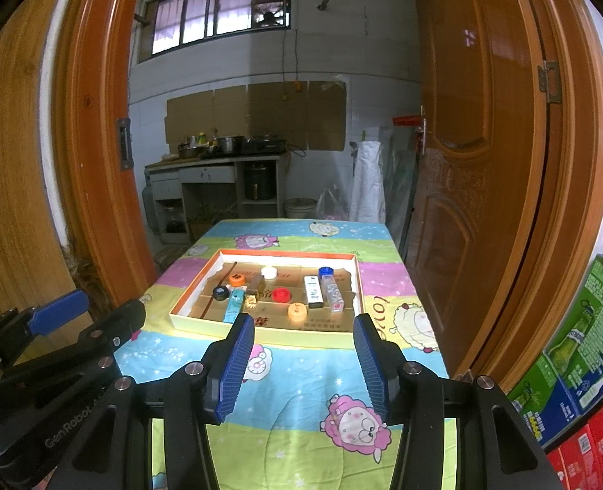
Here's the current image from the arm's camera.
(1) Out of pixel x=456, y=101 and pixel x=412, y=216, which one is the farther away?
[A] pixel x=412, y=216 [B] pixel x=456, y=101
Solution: A
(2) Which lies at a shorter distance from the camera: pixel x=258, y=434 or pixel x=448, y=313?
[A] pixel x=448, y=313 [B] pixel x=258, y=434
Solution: B
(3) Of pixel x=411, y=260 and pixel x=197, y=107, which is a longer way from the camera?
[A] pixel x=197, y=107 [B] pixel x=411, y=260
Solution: A
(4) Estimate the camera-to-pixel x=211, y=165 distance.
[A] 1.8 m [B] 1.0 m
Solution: A
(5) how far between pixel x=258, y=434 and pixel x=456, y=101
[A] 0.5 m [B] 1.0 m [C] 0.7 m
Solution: B
